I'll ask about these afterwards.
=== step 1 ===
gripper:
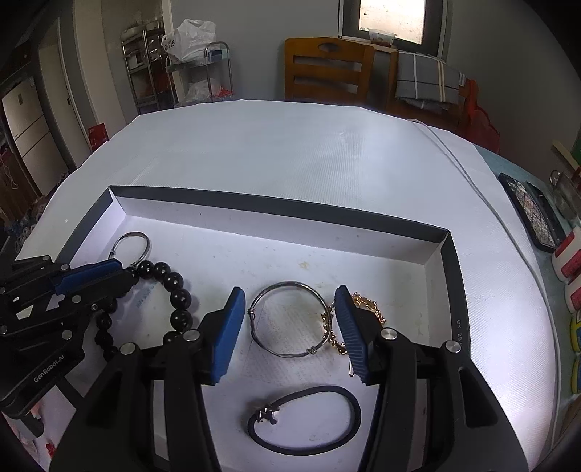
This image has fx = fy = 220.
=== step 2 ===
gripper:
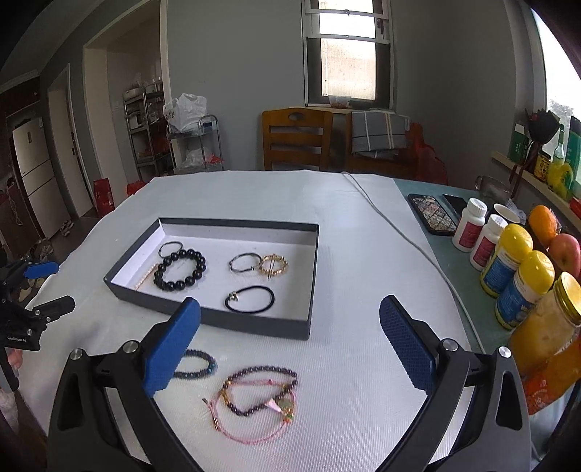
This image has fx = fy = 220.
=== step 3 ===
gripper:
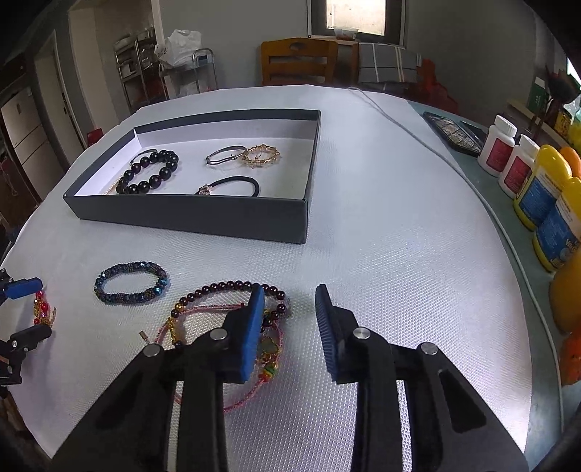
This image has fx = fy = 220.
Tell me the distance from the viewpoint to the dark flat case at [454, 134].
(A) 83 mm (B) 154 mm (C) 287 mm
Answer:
C
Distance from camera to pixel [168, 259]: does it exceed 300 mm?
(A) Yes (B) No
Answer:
B
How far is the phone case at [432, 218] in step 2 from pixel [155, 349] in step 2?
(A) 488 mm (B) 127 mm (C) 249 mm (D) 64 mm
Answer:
A
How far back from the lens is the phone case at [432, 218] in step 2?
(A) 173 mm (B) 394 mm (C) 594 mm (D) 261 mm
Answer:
B
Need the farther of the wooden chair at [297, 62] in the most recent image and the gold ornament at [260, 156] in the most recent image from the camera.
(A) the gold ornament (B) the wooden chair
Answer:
B
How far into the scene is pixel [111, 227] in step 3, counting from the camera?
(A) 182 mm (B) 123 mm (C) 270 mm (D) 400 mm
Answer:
A
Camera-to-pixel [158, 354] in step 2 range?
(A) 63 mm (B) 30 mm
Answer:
A
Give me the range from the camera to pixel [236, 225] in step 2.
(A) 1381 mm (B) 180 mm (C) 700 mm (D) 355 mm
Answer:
D
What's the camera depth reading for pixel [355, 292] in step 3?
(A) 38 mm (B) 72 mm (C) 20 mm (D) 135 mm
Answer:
D
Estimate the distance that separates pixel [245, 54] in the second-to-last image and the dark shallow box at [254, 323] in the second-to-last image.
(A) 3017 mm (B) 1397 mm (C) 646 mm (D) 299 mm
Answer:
B
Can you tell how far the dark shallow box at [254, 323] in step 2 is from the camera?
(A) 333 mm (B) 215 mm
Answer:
B
